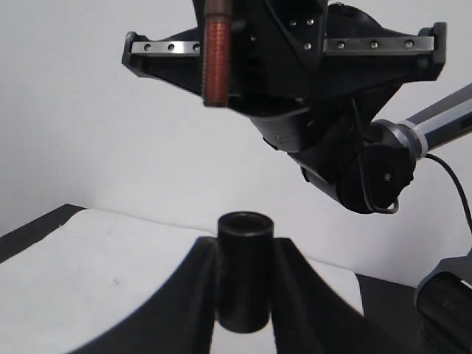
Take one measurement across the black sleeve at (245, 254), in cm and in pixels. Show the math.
Physical size ≈ 3.4 cm
Edge pixels: (245, 212), (245, 332)
Size in pixels = 332 − 212 = 120 px
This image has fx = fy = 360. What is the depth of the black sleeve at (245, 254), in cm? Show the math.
Distance from the camera = focal length × physical size ÷ size in pixels = 360 × 3.4 ÷ 120 = 10.2 cm
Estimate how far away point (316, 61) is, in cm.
16.3
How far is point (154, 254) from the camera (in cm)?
68.6
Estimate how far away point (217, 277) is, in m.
0.108
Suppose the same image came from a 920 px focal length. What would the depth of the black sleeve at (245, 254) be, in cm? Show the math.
Distance from the camera = focal length × physical size ÷ size in pixels = 920 × 3.4 ÷ 120 = 26.1 cm
